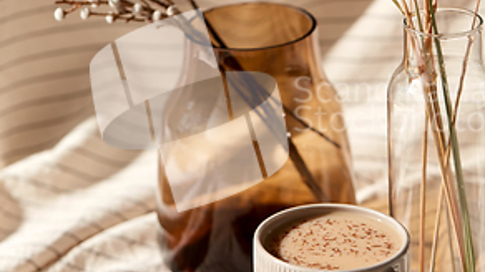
Query: I need to know if the clear glass bottle vase near (450, 178) is closer than 30 centimetres to the camera.
Result: no
Query: Measure how far point (97, 249) and the clear glass bottle vase near (450, 178) are from each other.
Result: 31 centimetres
Query: Who's closer to the camera, the brown glass vase near (308, 141) or the coffee foam?
Result: the coffee foam
Query: Where along the depth axis is point (166, 160), counting from the camera?
Result: 94 centimetres
